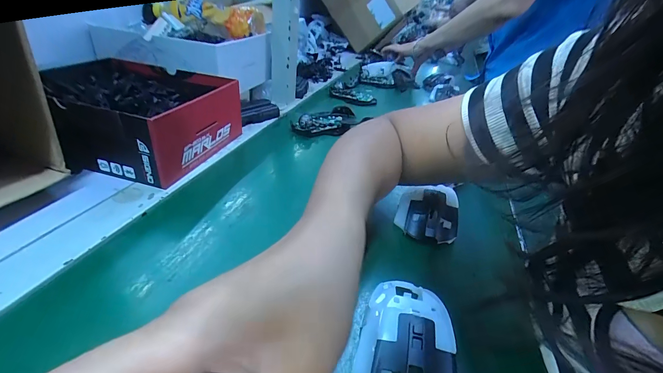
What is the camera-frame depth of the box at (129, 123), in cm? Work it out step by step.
Edges: (46, 97), (242, 132)
Actual size across the line of sight ≈ 28.8 cm
Size in the image = √((242 - 46)² + (132 - 97)²) = 199 px
Focal length ≈ 320 px
Distance from the camera = focal length × actual size / size in the image = 320 × 28.8 / 199 = 46.3 cm
